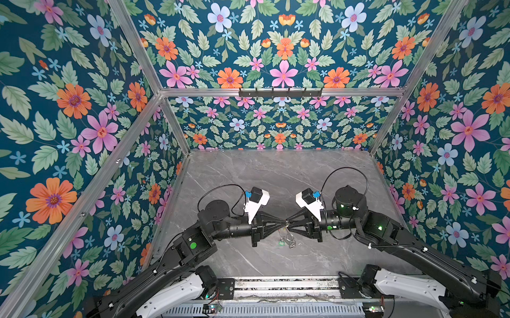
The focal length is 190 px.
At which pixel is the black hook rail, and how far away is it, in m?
(272, 93), 0.936 m
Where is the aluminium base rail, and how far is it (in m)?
(310, 297), 0.739 m
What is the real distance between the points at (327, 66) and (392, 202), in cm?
78.4
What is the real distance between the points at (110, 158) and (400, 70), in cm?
123.1
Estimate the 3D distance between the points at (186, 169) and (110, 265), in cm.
58.0
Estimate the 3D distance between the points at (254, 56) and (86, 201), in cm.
78.9
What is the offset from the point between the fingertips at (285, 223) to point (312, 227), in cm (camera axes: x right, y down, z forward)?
7.2, 0.4, -2.3
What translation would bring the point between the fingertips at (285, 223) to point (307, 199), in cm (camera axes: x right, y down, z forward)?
5.5, -7.3, -4.1
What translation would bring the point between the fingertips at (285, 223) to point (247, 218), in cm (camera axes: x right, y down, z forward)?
-10.3, -2.3, -3.5
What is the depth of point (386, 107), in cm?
103.2
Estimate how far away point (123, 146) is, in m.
0.706
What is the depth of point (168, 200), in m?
1.065
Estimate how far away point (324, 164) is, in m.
1.171
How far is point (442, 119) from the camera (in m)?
0.773
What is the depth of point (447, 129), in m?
0.750
